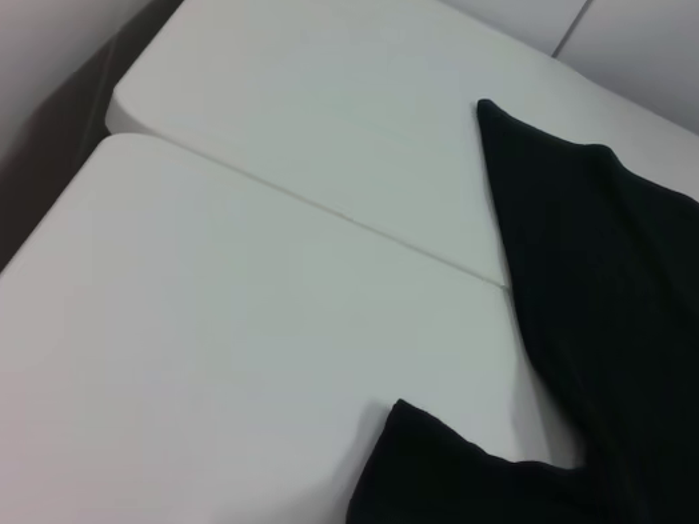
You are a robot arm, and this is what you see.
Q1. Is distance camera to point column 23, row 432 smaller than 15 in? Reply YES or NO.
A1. YES

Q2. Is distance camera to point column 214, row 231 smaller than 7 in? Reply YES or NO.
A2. NO

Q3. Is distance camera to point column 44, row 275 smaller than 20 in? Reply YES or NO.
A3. YES

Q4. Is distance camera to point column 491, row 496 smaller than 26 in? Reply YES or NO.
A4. YES

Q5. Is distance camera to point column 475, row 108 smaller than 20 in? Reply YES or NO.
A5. NO

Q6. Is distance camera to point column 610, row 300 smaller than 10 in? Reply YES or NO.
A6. NO

